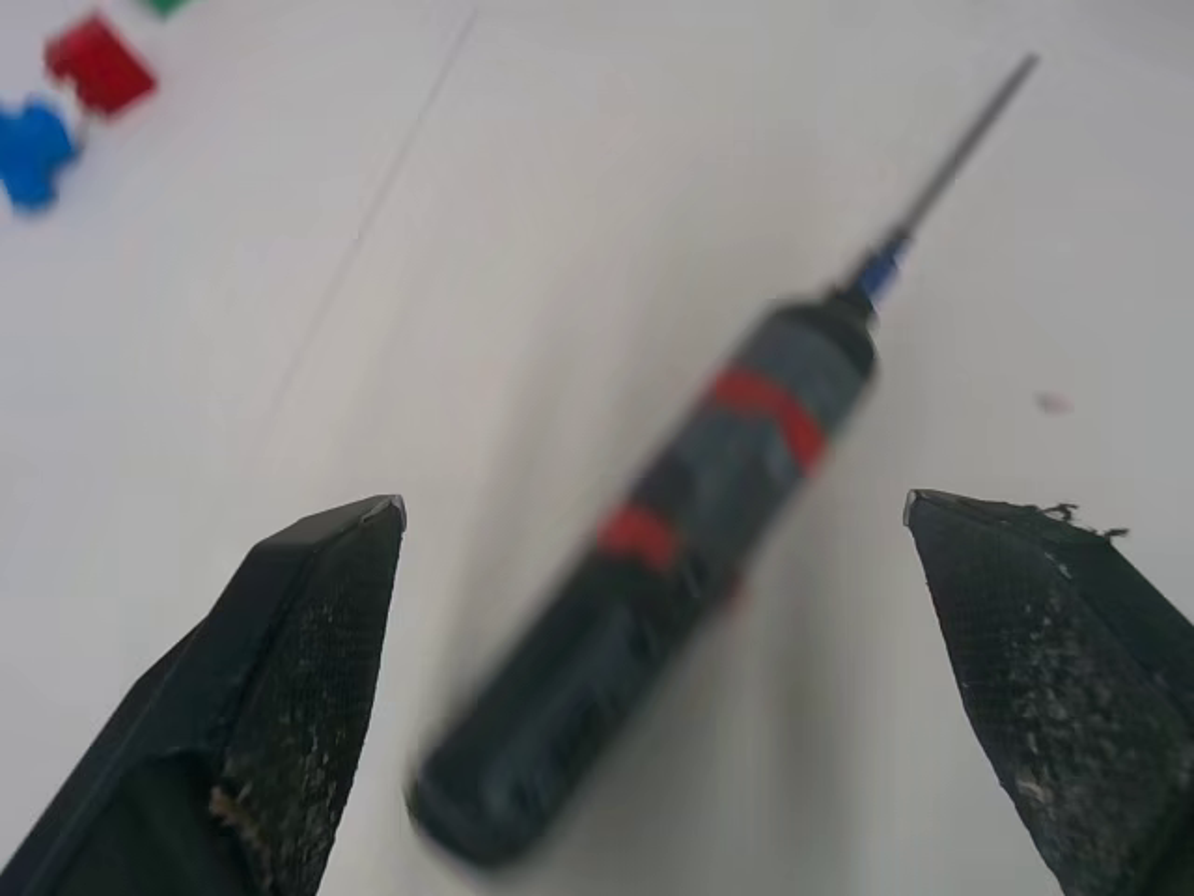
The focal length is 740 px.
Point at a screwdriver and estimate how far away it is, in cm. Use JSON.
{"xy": [665, 559], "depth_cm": 13.7}
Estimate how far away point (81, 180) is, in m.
0.343
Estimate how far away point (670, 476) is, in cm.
14.9
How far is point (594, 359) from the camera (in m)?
0.234
